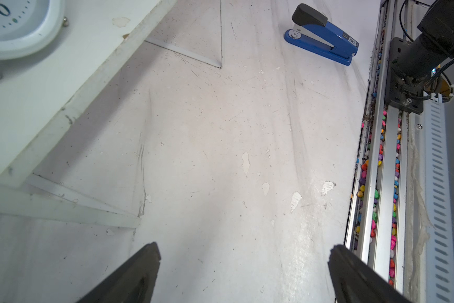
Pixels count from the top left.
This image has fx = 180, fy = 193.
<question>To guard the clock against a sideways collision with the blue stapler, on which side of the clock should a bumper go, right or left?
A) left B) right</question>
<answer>B</answer>
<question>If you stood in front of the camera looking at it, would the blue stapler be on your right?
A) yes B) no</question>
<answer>B</answer>
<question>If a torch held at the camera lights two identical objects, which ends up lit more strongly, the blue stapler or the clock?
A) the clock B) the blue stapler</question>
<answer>A</answer>
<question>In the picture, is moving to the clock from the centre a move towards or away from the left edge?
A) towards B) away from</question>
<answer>A</answer>
